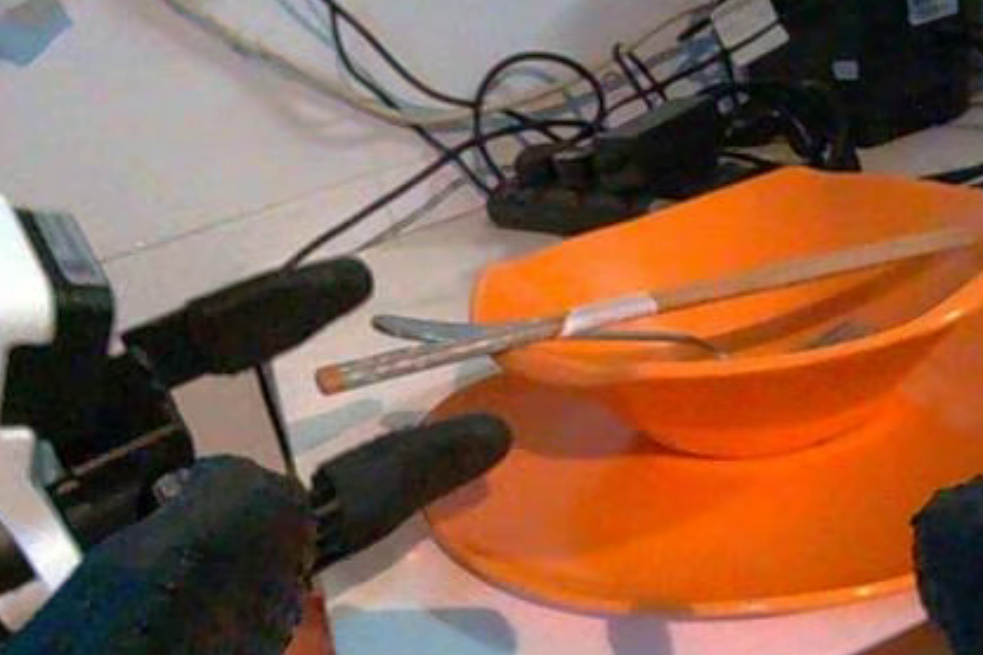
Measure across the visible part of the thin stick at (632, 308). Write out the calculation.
Actual size ≈ 21.4 cm
Edges: (316, 382), (963, 231)
Apparent size = √((963 − 316)² + (382 − 231)²) = 664 px
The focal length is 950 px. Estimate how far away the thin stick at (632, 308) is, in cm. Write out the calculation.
Distance from the camera = focal length × actual size / apparent size = 950 × 21.4 / 664 = 30.6 cm
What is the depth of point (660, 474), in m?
0.311
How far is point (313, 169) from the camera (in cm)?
73.8
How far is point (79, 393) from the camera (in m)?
0.208
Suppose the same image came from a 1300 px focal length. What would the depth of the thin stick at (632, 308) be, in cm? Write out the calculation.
Distance from the camera = focal length × actual size / apparent size = 1300 × 21.4 / 664 = 41.9 cm
